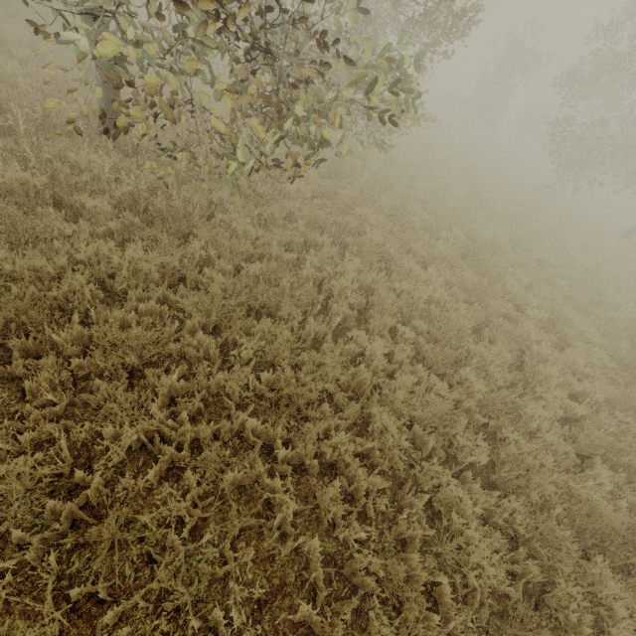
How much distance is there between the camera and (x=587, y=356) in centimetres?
714

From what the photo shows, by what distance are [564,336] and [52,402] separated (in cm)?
914

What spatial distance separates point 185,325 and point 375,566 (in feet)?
12.0

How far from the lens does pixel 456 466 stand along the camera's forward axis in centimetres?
434

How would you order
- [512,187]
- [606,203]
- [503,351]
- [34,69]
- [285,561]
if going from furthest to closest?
[606,203]
[512,187]
[34,69]
[503,351]
[285,561]

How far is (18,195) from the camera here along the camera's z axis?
4879 mm

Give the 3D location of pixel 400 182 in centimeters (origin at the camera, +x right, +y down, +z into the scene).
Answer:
(301, -493, 1155)

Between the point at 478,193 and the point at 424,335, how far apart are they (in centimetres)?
964

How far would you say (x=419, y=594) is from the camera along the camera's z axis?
9.68 feet

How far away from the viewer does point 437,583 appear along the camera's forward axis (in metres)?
3.25

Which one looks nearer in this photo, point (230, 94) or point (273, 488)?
point (273, 488)

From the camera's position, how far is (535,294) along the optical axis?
27.8 feet

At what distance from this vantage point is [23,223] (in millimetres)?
4293

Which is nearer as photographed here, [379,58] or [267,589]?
[267,589]

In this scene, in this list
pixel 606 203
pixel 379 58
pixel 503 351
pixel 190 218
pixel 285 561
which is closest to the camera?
pixel 285 561

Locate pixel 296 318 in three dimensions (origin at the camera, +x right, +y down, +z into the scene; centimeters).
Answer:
(-32, 1, 475)

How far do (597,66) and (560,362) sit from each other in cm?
1636

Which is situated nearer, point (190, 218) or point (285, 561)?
point (285, 561)

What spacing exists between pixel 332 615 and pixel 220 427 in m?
2.06

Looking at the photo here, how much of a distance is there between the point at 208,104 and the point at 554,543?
1288cm

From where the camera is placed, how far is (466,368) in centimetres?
515

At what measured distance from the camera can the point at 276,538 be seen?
314 centimetres

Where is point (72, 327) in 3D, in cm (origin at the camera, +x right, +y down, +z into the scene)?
(-303, 12, 391)
